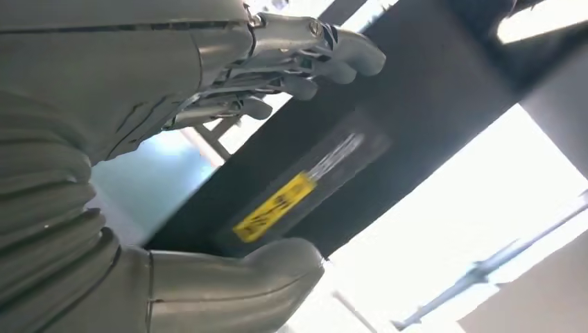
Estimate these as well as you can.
### Find the distance between the spot at x=473, y=296 and the camera. Answer in a sentence.
The spot at x=473, y=296 appears at a camera distance of 120.6 cm.

### Would the spot at x=562, y=254 be more than 200 cm from the camera in this shot?
no

### Could you tell me how far apart the spot at x=562, y=254 and the spot at x=489, y=254 really are? Answer in a sentence.
The spot at x=489, y=254 lies at a distance from the spot at x=562, y=254 of about 24.6 cm.

### Determine the distance from the spot at x=551, y=238 to the spot at x=533, y=254. Answer in a sentence.
In the real scene, the spot at x=551, y=238 and the spot at x=533, y=254 are separated by 8.9 cm, point to point.

### Find the distance between the spot at x=551, y=238 and the camera. Answer in a sentence.
The spot at x=551, y=238 has a depth from the camera of 115.7 cm.

